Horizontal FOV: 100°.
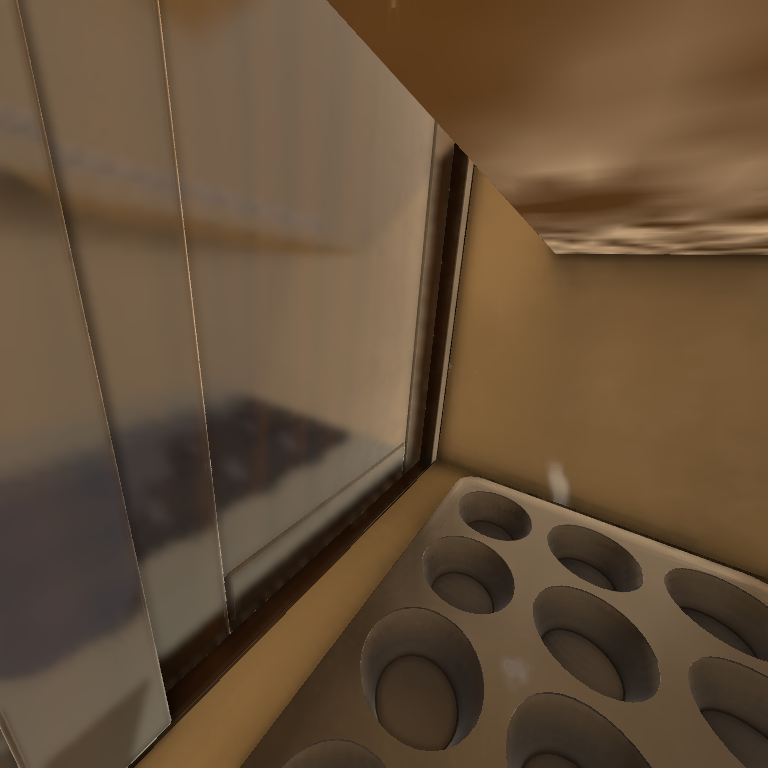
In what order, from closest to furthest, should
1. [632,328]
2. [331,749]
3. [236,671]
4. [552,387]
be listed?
[331,749]
[236,671]
[632,328]
[552,387]

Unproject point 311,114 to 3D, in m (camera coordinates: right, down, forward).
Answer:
(-0.044, -0.164, 0.194)

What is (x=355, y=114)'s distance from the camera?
8.79 inches

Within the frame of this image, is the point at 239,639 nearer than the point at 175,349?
No

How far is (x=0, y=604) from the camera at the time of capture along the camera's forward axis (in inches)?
4.24

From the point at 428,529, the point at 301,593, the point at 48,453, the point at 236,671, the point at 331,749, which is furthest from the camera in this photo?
the point at 428,529

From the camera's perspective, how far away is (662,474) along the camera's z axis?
0.324 m

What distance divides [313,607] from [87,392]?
0.719 feet

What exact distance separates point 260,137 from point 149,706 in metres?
0.302

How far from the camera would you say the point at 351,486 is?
1.057 feet

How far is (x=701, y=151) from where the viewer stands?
0.298ft

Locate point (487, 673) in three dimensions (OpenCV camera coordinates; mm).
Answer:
(59, 165, 182)

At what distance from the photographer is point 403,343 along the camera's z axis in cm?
35.4

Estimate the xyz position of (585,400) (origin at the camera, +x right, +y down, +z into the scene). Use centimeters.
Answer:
(22.0, 1.8, 34.7)

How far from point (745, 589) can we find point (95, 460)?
0.431 m

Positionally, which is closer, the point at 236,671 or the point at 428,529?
the point at 236,671

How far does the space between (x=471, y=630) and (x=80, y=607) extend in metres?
0.206

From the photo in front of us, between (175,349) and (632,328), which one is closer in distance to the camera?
(175,349)

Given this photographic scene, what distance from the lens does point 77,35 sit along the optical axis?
10.8 centimetres

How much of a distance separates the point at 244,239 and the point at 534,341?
0.312 metres

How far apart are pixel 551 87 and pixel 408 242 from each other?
0.863 ft

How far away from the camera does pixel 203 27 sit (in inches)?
5.47

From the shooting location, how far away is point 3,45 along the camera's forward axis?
0.279 feet
